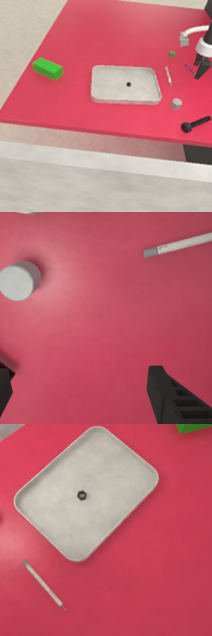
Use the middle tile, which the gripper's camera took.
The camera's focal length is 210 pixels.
Which of these is closer to the viewer: the cylinder at (19, 280) or the spot at pixel (69, 275)? Answer in a sentence.
=> Of the cylinder at (19, 280) and the spot at pixel (69, 275), the shallower in depth is the cylinder at (19, 280).
Find the distance between the pen at (190, 241) and the camera. Answer in a sentence.
=> The range from the camera to the pen at (190, 241) is 21 cm.
The spot at pixel (1, 324) — depth? Answer in a sentence.
=> From where the picture was taken, the spot at pixel (1, 324) is about 25 cm away.
What's the camera's distance to the spot at pixel (116, 296)? Answer in a sentence.
=> In camera coordinates, the spot at pixel (116, 296) has a depth of 24 cm.
Is the spot at pixel (118, 371) or the spot at pixel (134, 268) the nearer one? Answer in a sentence.
=> Of the spot at pixel (118, 371) and the spot at pixel (134, 268), nearest the camera position is the spot at pixel (134, 268).
Judging from the image, how far is the cylinder at (19, 280) from the pen at (190, 241)? Answer in a sentence.
=> The Euclidean distance from the cylinder at (19, 280) to the pen at (190, 241) measures 17 cm.
In three-dimensional space, how far apart are the spot at pixel (182, 292) and the spot at pixel (116, 296)? Answer in a sentence.
=> The straight-line distance between the spot at pixel (182, 292) and the spot at pixel (116, 296) is 7 cm.
Along the viewing direction, how far away is the spot at pixel (182, 292)? Answer in a sentence.
=> From the look of it, the spot at pixel (182, 292) is 24 cm from the camera.
